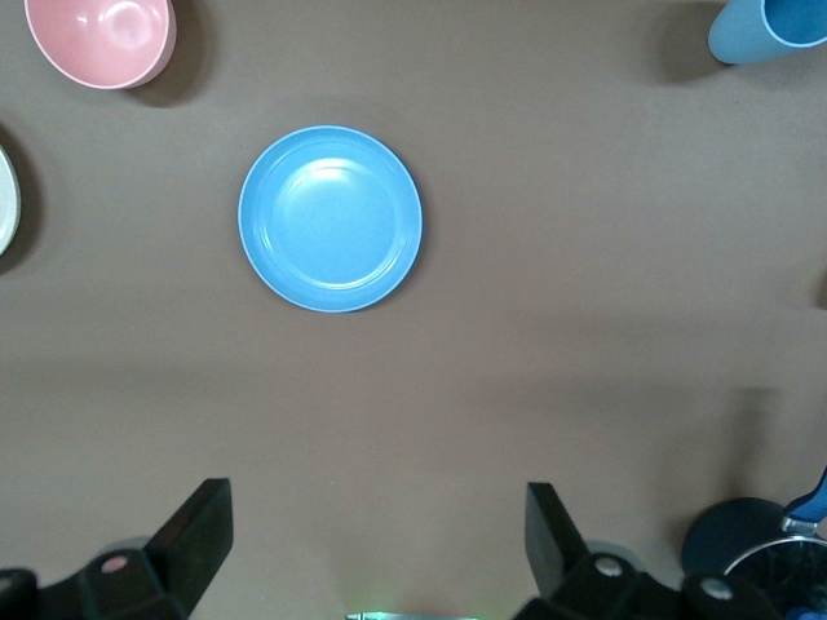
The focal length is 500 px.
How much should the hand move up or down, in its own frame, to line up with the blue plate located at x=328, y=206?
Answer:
13.1 centimeters up.
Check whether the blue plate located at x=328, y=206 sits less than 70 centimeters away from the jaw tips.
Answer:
Yes.
